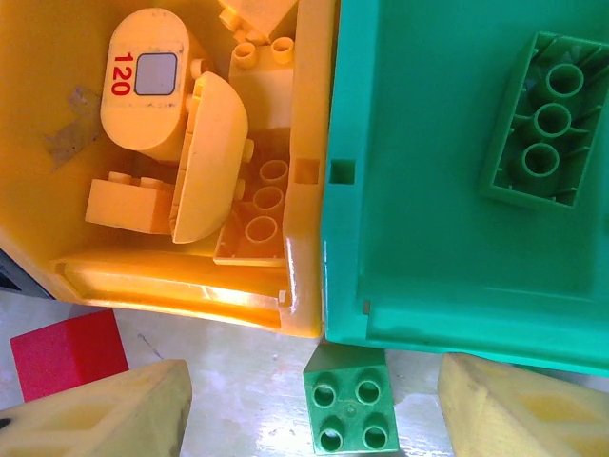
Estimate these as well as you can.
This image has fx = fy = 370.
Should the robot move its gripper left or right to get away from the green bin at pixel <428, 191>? left
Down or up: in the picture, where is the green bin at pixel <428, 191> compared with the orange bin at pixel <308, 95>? down
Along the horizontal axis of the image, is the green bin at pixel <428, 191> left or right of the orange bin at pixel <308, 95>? right
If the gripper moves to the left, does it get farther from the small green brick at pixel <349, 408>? Yes.
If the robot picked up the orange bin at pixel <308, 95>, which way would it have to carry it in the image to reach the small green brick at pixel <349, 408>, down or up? down
